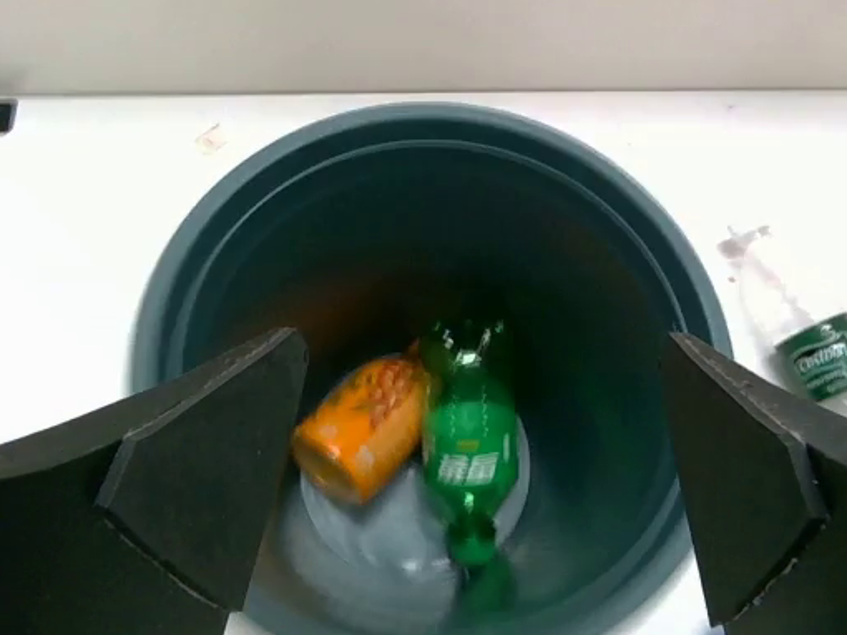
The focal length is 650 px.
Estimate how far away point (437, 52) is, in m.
0.606
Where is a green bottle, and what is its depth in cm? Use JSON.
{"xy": [469, 441], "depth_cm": 40.2}
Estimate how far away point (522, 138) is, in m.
0.343
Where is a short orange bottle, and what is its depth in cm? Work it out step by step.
Pixel: (362, 424)
Opposite edges: (315, 482), (426, 370)
Apparent size = √((426 - 315)² + (482 - 370)²) = 158 px
Actual size ≈ 9.8 cm
Depth = focal length · actual size / apparent size = 650 · 9.8 / 158 = 40.3 cm
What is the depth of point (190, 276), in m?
0.260
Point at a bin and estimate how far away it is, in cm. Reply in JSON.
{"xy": [168, 300], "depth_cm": 25.0}
